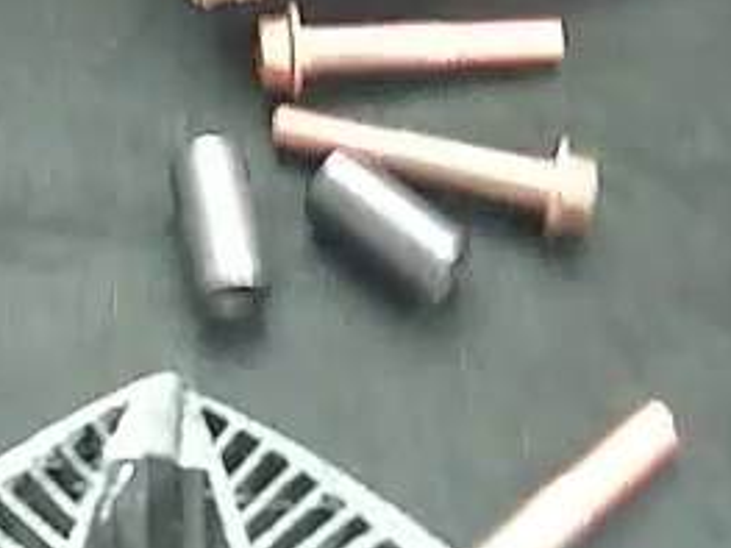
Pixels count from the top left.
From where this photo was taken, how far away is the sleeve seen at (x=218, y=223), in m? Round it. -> 0.26 m
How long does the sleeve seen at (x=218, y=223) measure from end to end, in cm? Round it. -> 4 cm
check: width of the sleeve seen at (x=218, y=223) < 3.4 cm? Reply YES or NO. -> YES
